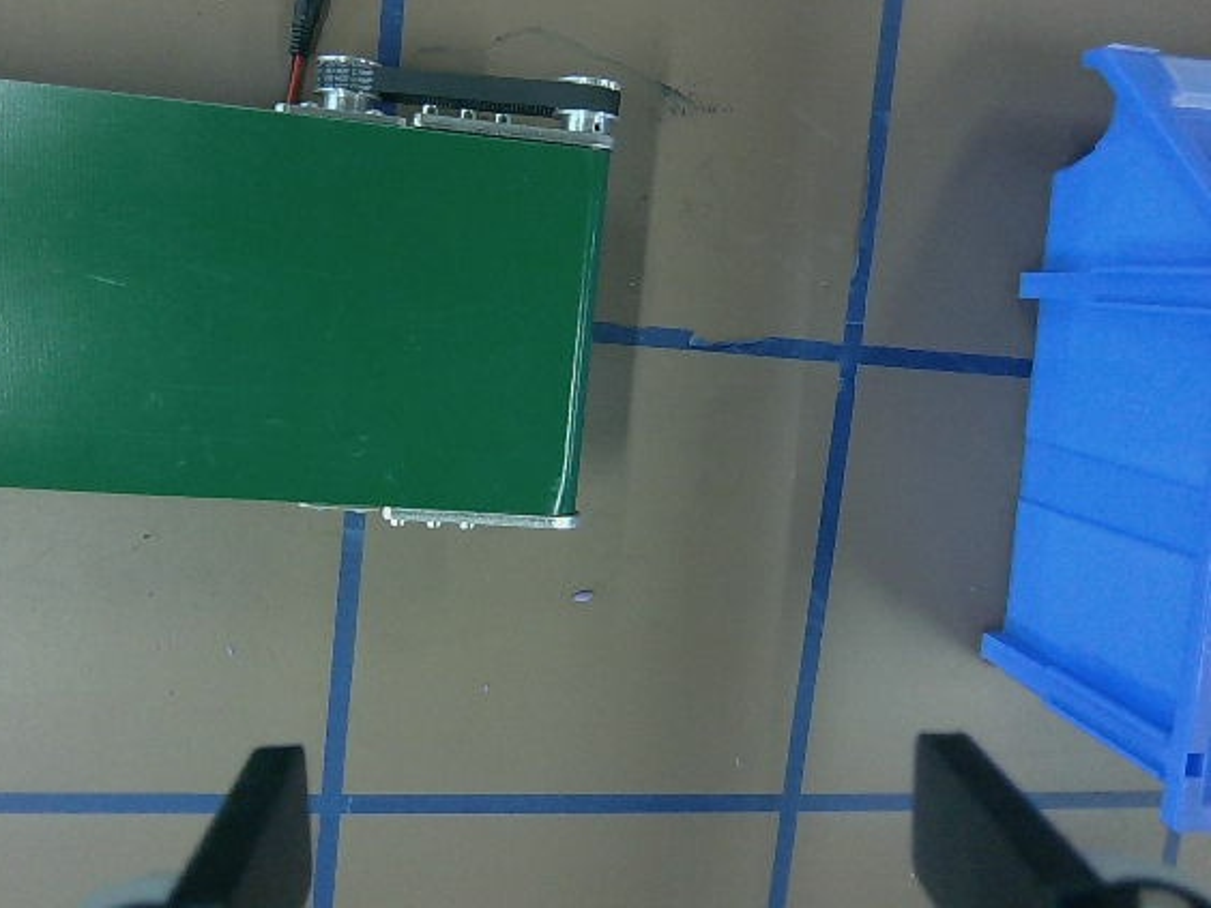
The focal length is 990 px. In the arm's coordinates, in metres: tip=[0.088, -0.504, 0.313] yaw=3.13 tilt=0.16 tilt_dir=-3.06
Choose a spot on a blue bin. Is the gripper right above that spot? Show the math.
Blue bin: pixel (1109, 617)
Where the gripper would land: (464, 494)
Gap right in the picture ≈ 0.293 m
Gap up in the picture ≈ -0.073 m
Picture right, in the arm's axes = (cos(yaw), sin(yaw)) = (cos(3.13), sin(3.13)) = (-1.000, 0.012)
Picture up, in the arm's axes = (-sin(yaw), cos(yaw)) = (-0.012, -1.000)
Move = gap right × picture right + gap up × picture up = 0.293 × (-1.000, 0.012) + (-0.073) × (-0.012, -1.000) = (-0.292, 0.077) m
Target = tip + move = (0.088, -0.504) + (-0.292, 0.077) = (-0.204, -0.427) m
Distance to move = √((-0.292)² + 0.077²) = 0.302 m
Lined up (within 0.02 m)? 0.302 ≥ 0.02, so no
